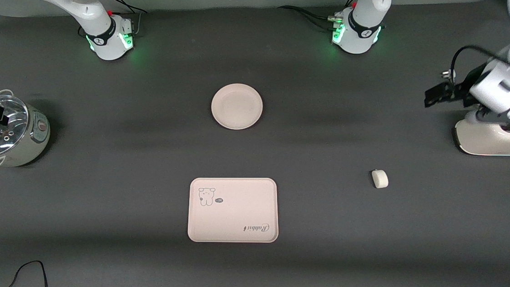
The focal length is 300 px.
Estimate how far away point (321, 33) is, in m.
1.27
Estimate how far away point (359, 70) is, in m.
1.20
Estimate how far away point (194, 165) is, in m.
1.09
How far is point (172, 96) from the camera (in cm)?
119.5
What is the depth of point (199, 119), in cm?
115.4
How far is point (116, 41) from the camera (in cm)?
120.9
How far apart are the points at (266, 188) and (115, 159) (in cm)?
56.7
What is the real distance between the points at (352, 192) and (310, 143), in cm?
22.2
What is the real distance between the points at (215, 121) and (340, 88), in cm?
51.1
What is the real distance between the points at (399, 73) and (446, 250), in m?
0.67
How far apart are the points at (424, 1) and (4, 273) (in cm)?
194.3
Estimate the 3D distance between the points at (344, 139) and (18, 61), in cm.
139.5
